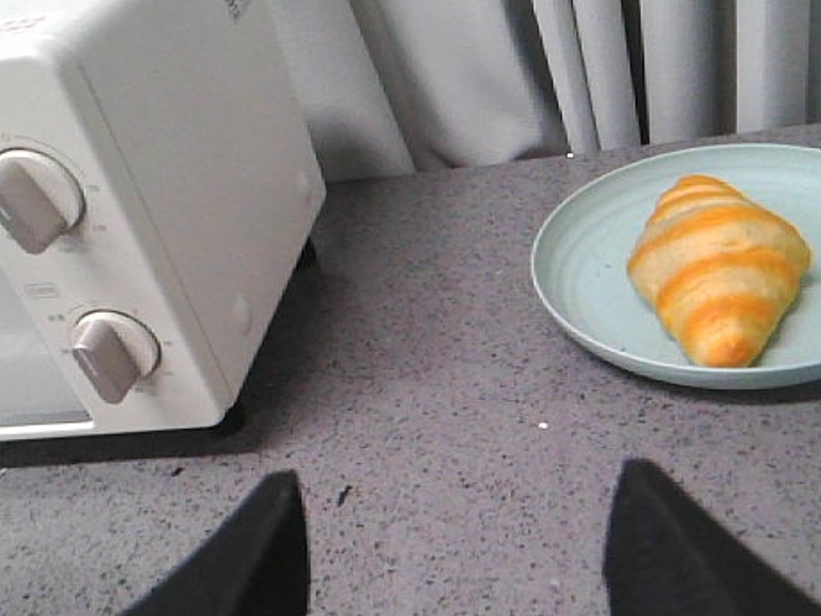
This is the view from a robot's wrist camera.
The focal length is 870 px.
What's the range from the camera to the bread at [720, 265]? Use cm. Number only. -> 40.2
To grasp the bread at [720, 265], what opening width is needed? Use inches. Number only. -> 3.1
